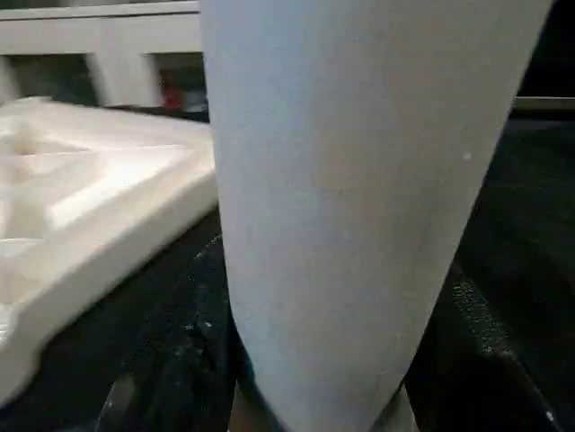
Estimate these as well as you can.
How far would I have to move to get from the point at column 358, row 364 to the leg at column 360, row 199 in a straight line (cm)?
Close to 3.6 cm.

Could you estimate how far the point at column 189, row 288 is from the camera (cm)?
Roughly 7.4 cm from the viewpoint.

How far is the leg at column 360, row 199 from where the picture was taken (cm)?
The depth is 4.9 cm.

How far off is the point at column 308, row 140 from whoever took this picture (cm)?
Around 4.6 cm.

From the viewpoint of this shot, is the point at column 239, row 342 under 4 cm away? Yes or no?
no

